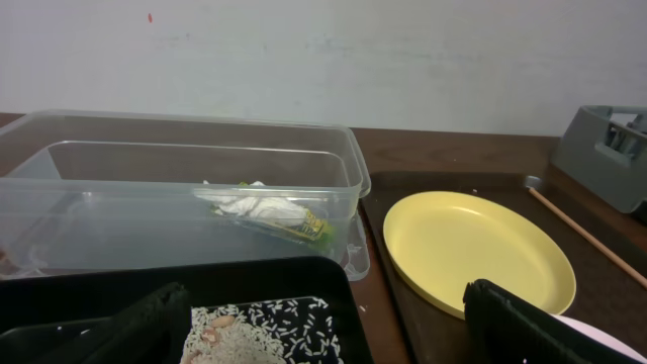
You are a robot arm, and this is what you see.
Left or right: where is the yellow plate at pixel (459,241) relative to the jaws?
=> right
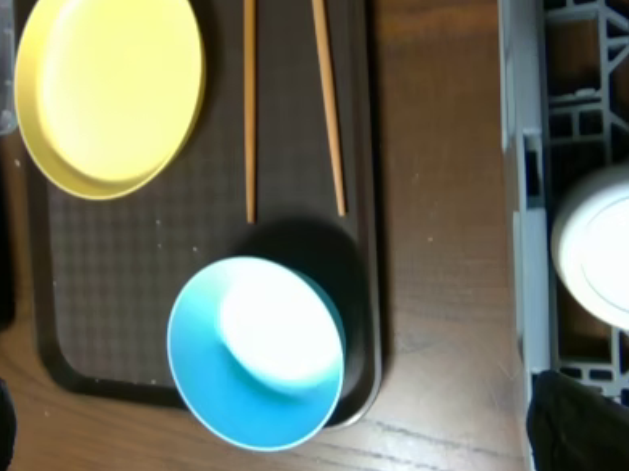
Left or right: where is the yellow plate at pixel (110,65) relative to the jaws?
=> left
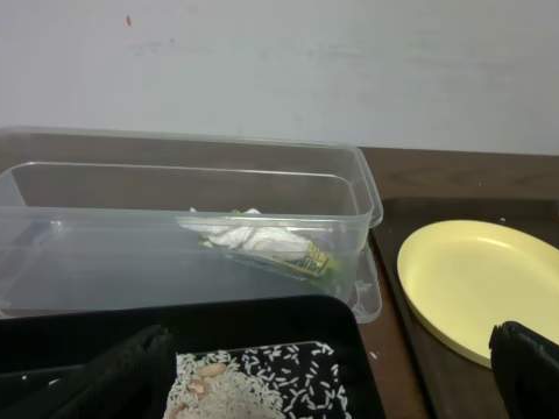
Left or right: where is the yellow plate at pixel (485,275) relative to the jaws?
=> right
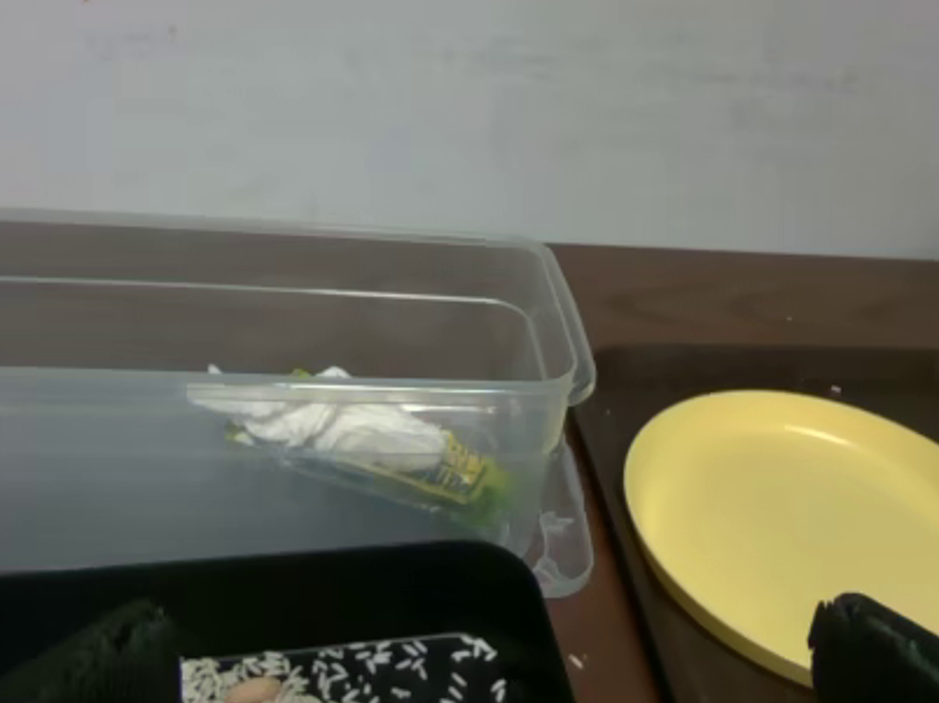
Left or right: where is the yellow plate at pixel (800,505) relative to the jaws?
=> right
